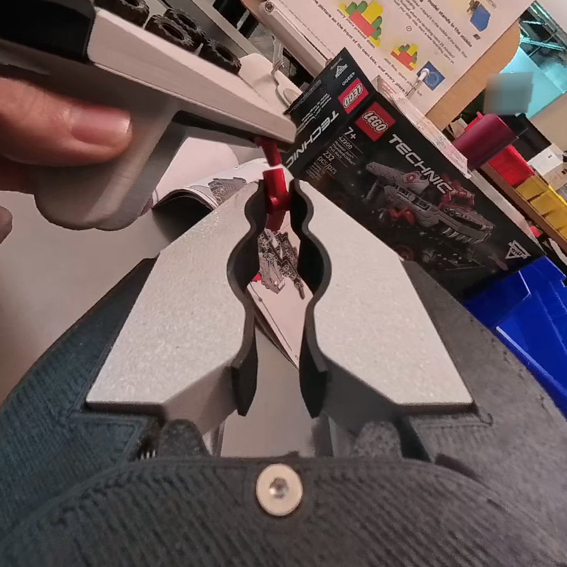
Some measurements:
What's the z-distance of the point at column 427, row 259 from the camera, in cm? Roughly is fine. 47cm.
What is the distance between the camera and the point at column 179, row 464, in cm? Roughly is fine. 6cm.
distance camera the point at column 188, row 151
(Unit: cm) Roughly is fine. 33cm.
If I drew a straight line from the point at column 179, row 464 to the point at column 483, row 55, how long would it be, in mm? 591mm.
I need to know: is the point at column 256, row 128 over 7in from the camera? No.
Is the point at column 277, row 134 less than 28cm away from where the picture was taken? Yes.
